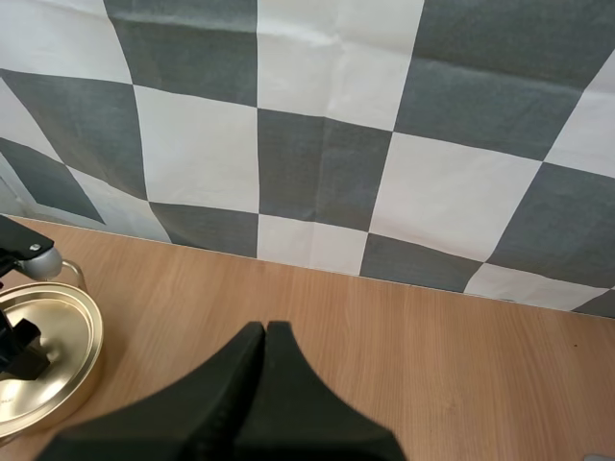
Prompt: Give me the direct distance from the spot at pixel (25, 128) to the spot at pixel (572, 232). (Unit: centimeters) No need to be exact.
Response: 73 cm.

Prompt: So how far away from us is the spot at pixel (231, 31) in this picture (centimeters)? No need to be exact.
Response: 38 cm.

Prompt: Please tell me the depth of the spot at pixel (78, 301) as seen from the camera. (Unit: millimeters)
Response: 434 mm.

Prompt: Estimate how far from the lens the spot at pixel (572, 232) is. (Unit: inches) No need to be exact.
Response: 17 in.

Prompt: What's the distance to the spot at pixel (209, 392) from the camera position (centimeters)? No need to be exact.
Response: 7 cm.

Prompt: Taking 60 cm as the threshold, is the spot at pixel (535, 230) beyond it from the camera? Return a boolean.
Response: False

